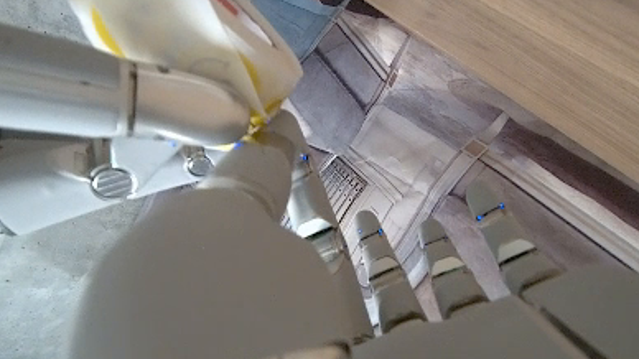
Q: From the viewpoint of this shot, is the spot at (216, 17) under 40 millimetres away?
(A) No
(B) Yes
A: A
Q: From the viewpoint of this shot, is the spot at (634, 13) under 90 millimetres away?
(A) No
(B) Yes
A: A
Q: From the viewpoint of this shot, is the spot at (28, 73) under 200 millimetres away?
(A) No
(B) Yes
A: B
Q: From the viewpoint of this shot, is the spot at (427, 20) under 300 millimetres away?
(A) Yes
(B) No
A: B
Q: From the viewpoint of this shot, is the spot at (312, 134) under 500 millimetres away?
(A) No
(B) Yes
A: A
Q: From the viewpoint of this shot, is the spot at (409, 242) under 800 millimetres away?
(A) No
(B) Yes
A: B
